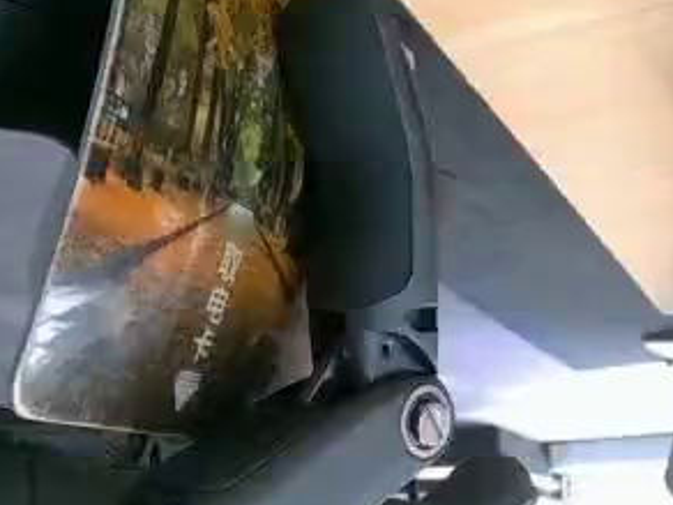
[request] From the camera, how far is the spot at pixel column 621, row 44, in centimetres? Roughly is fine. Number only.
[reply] 33
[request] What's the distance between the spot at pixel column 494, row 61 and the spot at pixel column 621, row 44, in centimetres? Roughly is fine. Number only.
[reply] 4
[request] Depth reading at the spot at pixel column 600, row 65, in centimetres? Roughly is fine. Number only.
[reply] 34
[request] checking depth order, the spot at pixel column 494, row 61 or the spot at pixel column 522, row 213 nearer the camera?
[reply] spot at pixel column 494, row 61
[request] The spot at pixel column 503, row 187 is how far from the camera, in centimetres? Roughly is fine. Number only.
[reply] 256
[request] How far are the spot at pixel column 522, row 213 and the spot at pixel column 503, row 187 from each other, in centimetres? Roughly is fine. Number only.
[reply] 20
